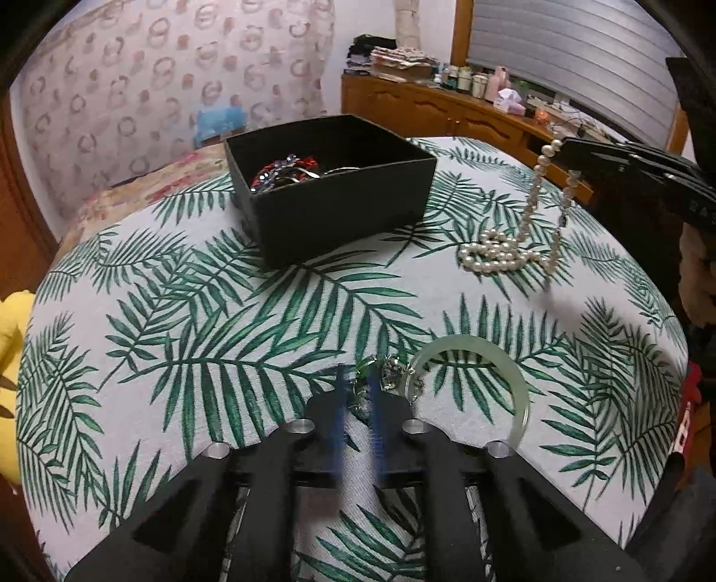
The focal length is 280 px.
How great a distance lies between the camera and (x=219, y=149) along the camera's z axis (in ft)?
3.338

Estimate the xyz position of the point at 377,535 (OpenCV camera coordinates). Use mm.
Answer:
(9, 97, 86)

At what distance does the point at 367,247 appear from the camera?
18.8cm

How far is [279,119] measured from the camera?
1.651 metres

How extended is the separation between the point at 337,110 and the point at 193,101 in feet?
3.809

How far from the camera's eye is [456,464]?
0.062 meters

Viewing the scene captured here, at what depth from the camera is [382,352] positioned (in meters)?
0.141

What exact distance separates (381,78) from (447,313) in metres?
1.963

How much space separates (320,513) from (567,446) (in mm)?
135

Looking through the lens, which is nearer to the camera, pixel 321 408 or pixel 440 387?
pixel 321 408

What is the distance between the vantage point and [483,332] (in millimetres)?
151

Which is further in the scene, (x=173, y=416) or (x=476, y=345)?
(x=476, y=345)

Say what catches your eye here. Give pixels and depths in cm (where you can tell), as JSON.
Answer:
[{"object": "black open box", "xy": [340, 211], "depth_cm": 16.1}, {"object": "palm-leaf cloth", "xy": [202, 323], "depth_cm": 14.4}, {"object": "strand", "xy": [501, 251]}, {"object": "pale green jade bangle", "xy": [506, 372]}, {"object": "wooden dresser", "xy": [448, 108], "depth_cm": 113.1}]

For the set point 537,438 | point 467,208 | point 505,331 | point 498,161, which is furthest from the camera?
point 498,161

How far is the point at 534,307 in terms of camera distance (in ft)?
0.539

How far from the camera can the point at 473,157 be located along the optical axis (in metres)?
0.321

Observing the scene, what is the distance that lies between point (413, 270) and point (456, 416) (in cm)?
9.7

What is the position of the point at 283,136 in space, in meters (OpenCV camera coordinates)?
(-0.068, -0.154, 0.211)
